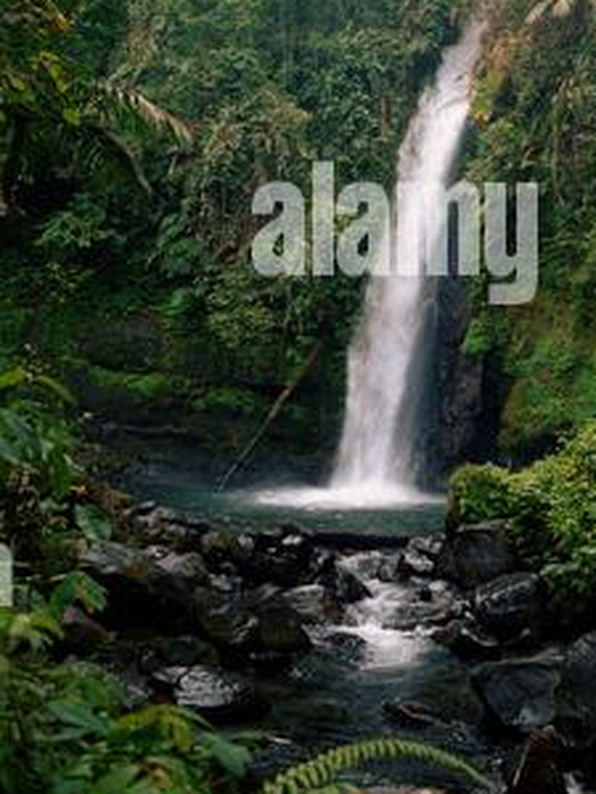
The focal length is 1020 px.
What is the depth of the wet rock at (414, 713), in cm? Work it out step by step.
Endpoints: (383, 711), (437, 718)
Actual size: about 34.5 cm
Apparent size = sqrt((437 - 383)^2 + (718 - 711)^2) = 54 px
Distance = focal length * actual size / apparent size = 1020 * 34.5 / 54 = 651.7 cm
